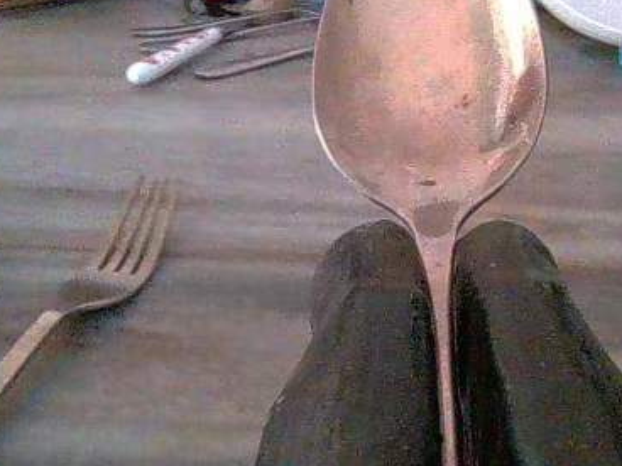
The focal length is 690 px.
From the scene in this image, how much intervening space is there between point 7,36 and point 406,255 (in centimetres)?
43.9

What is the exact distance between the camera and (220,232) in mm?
250

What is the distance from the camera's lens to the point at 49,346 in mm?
205

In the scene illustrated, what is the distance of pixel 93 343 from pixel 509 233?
0.147m

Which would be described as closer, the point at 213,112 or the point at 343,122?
the point at 343,122

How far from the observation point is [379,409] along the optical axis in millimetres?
61

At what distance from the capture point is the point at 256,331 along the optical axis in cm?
20.7

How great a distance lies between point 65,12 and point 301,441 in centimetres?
50.2

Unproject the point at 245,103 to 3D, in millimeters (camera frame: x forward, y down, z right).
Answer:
(355, -67, -33)

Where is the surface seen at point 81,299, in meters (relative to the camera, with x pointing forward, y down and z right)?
(0.219, 0.020, -0.070)

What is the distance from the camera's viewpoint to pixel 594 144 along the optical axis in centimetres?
30.4

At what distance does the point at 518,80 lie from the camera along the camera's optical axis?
0.388 feet

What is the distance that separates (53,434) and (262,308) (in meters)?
0.067

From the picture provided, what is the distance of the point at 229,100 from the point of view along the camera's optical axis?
14.15 inches

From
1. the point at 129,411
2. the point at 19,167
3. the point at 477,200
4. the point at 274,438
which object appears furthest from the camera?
the point at 19,167

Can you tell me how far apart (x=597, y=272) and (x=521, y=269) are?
0.162 metres

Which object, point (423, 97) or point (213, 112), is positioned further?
point (213, 112)

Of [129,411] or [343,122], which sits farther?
[129,411]

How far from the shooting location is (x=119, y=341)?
0.206 m

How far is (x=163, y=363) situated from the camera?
0.650ft

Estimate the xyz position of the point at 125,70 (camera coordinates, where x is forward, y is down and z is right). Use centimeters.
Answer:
(40.0, -9.4, -10.5)

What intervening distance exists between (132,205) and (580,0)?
0.870ft

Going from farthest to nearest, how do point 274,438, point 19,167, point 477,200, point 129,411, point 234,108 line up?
point 234,108, point 19,167, point 129,411, point 477,200, point 274,438
